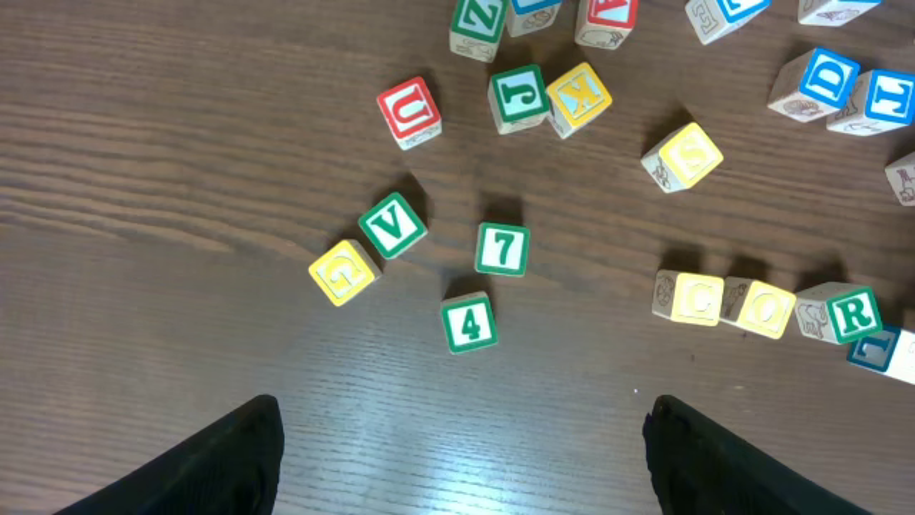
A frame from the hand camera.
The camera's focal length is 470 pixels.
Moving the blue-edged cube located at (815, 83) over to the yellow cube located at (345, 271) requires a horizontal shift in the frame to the left.
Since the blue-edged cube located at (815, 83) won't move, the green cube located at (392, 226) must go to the right in the image to meet it.
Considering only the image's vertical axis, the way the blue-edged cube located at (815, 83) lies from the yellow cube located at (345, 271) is up.
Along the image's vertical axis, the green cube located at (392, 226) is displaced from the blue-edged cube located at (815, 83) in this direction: down.
